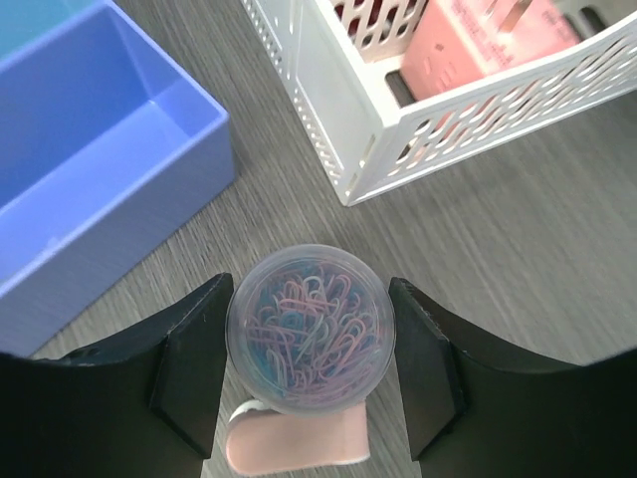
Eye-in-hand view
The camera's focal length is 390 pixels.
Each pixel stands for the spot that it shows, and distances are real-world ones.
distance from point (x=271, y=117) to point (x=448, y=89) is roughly 4.1 inches
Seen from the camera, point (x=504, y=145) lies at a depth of 9.9 inches.
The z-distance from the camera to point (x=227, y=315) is 5.2 inches.
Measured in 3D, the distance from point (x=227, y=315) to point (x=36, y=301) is 3.4 inches.
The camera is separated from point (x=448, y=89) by 8.4 inches.
